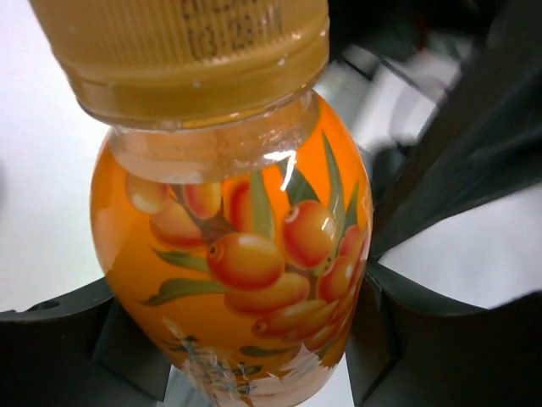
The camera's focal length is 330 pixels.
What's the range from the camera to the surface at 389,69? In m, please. The surface at 389,69 sits about 0.675 m away.
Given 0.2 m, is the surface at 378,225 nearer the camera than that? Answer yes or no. Yes
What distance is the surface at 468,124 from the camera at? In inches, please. Depth: 3.4 in.
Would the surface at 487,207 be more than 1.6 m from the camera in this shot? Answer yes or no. No
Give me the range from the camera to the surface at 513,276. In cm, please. About 64.8 cm.
